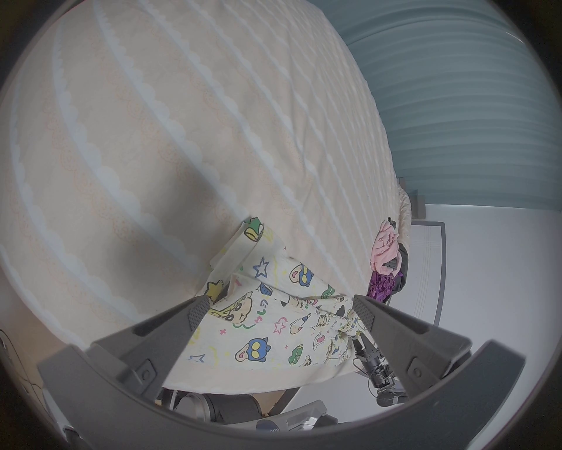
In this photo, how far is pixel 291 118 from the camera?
0.22 metres

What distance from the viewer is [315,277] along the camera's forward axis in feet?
0.85

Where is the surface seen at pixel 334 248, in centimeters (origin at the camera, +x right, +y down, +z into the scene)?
(11.9, 5.2, 32.2)

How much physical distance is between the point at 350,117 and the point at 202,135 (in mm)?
477

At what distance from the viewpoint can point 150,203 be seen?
0.362 feet

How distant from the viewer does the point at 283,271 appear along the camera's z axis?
19.5cm

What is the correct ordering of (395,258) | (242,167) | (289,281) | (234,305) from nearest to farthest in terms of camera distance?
(234,305), (242,167), (289,281), (395,258)

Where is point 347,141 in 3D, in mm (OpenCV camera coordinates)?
(186, -231, 369)

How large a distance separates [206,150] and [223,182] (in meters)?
0.04

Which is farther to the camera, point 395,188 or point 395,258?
point 395,188

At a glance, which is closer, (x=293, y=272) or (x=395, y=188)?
(x=293, y=272)

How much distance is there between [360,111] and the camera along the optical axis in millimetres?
480

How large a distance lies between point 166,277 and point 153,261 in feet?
0.07

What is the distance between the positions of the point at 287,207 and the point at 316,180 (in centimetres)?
9.4

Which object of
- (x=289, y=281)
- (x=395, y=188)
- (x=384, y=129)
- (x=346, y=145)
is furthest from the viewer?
(x=395, y=188)

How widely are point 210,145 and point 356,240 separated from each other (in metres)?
0.42

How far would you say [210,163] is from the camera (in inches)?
5.74

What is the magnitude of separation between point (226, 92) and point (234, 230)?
17.5 cm

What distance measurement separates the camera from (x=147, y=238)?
0.11 meters

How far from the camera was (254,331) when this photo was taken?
6.65 inches

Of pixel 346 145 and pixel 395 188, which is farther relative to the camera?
pixel 395 188

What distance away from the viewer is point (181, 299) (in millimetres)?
128

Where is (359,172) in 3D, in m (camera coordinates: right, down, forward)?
(0.244, -0.163, 0.423)
